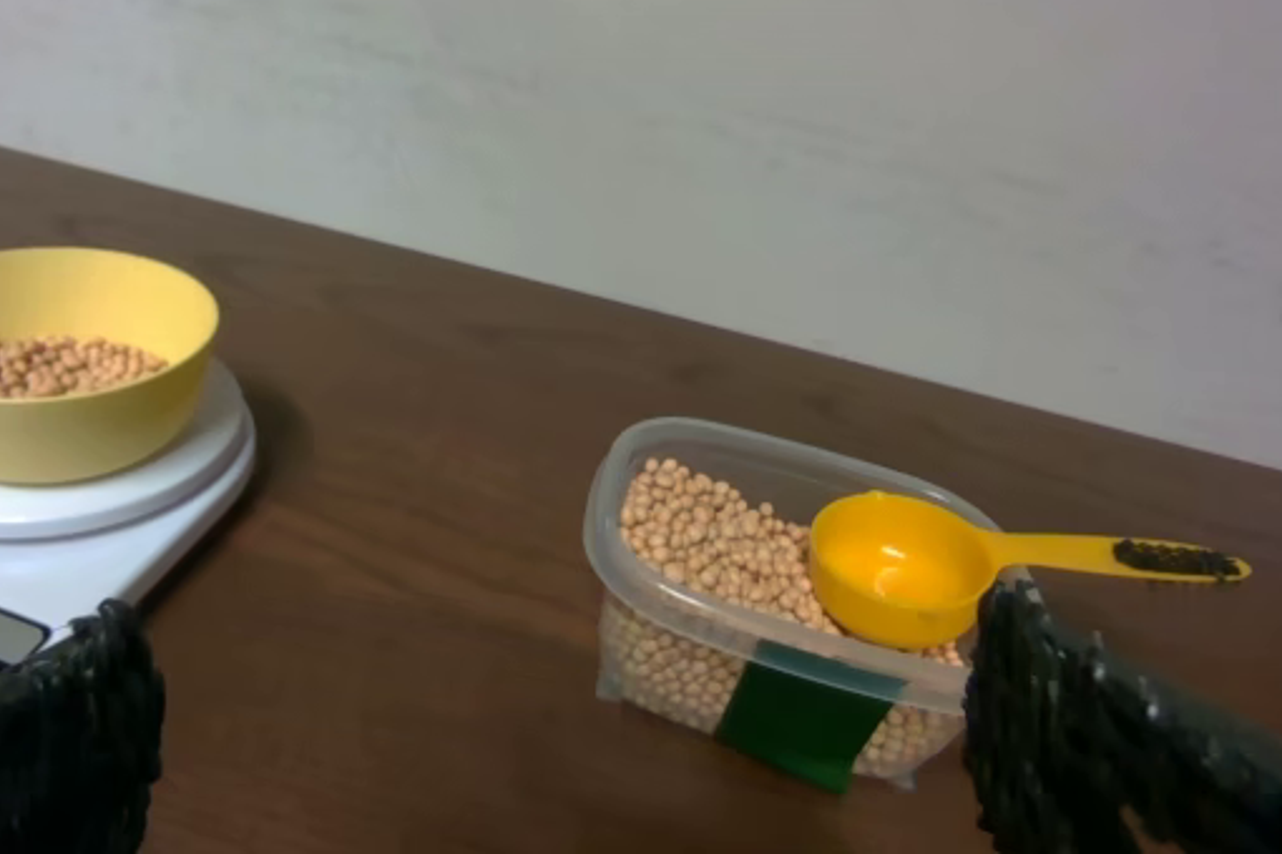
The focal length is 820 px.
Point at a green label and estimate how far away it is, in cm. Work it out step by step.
Position in the image: (798, 719)
Endpoints: (740, 678), (867, 738)
Apparent size = sqrt((867 - 740)**2 + (738 - 678)**2) = 140 px
True size ~ 4.5 cm
Depth = focal length * true size / apparent size = 820 * 4.5 / 140 = 26.4 cm
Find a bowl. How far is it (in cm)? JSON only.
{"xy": [21, 292], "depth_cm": 33.7}
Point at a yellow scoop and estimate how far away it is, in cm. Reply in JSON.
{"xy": [911, 563], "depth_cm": 31.1}
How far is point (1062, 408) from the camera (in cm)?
57.5
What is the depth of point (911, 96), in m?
0.500
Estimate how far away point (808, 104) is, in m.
0.515
